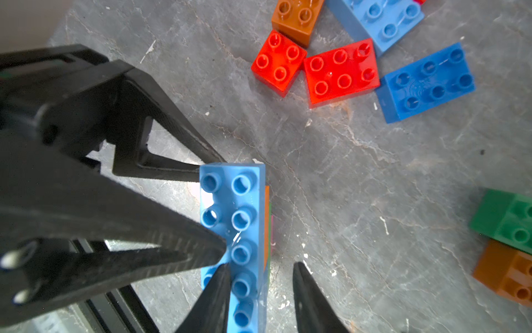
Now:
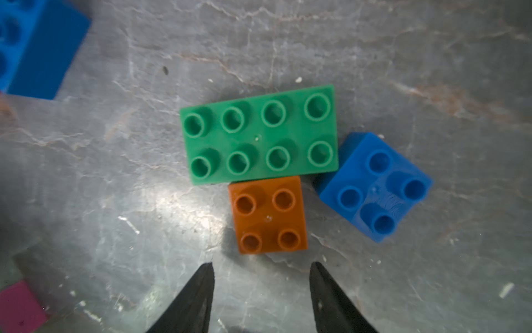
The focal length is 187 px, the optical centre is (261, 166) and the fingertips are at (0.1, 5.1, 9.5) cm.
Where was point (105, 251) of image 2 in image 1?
[352, 232]
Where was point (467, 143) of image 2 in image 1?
out of view
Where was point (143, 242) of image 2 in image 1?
[386, 241]
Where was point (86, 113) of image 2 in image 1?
[405, 144]
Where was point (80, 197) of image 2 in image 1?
[359, 190]
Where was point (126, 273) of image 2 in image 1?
[358, 254]
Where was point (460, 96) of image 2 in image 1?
out of view
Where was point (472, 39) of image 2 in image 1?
out of view
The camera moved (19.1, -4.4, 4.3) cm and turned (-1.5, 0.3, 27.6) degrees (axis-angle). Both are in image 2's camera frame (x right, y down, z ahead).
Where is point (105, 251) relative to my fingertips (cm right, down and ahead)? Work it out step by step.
Same point in image 1: (352, 232)
Lens distortion: small
Without the rotation = (352, 232) rotated by (1.5, -0.3, -27.6) degrees = (369, 178)
Parallax in x = 369 - 105 = 264 px
Pixels from centre = 369 - 261 = 108 px
Depth = (focal length · move right - pixels from centre · move ahead) / parallax = (187 · 19.1 - 108 · 4.3) / 264 = (3571.7 - 464.4) / 264 = 3107.3 / 264 = 11.8 cm
Right of the camera ≈ -9.9 cm
Down from the camera ≈ 5.0 cm
From the fingertips = (right, down, depth) - fingertips = (-9.9, 5.0, 11.8) - (0.1, 5.1, 9.5) = (-10.0, -0.1, 2.3) cm
Between the fingers? no
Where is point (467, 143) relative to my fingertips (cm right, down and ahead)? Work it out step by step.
Same point in image 1: out of view, so can't triangulate
Depth by eye ≈ 8.6 cm
Right of the camera = (x - centre x) · depth / focal length = (467 - 261) · 8.6 / 187 = 9.5 cm
Down from the camera = (y - centre y) · depth / focal length = (143 - 166) · 8.6 / 187 = -1.1 cm
From the fingertips = (right, down, depth) - fingertips = (9.5, -1.1, 8.6) - (0.1, 5.1, 9.5) = (9.4, -6.2, -0.9) cm
Between the fingers? no
